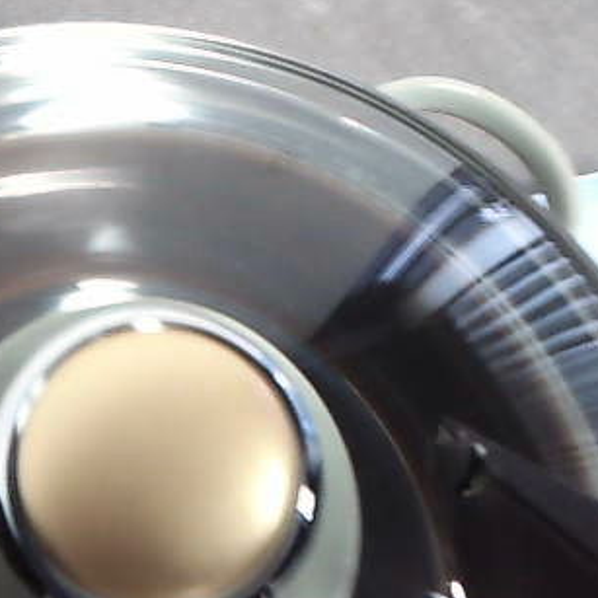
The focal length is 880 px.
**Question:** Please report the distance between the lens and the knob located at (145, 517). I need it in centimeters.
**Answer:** 11.7 cm

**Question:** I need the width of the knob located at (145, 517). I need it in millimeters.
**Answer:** 38 mm

